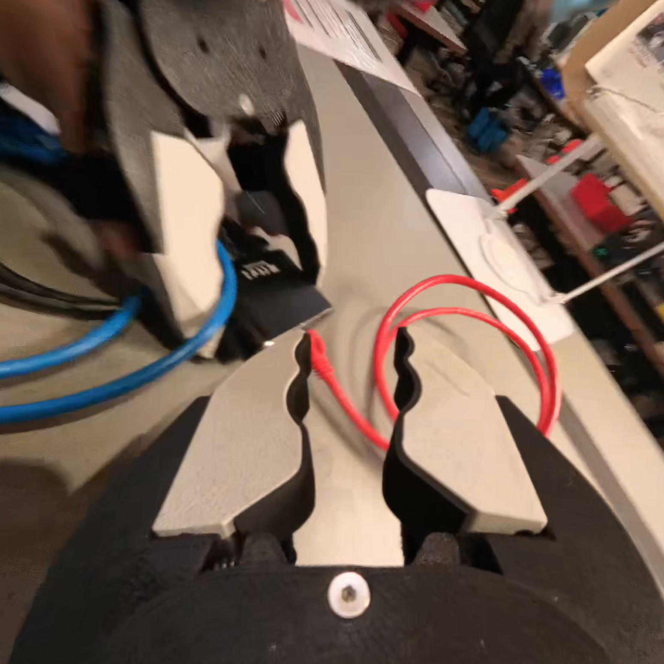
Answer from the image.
**Question:** I'm trying to tell which is farther from the camera, the switch at <279, 301> or the paper sheet at <332, 20>. Tell me briefly.
**Answer:** The farther one is the paper sheet.

**Question:** Depth to the point at <394, 224>, please. Tell me briefly.
**Answer:** I'd say 35.0 cm.

**Question:** Where along the depth axis is the point at <595, 370>, counting from the camera? Tell me briefly.
**Answer:** Depth: 41.9 cm.

**Question:** Tell me the distance from the viewpoint to the point at <282, 426>. Tell me briefly.
**Answer:** 8.3 cm from the camera.

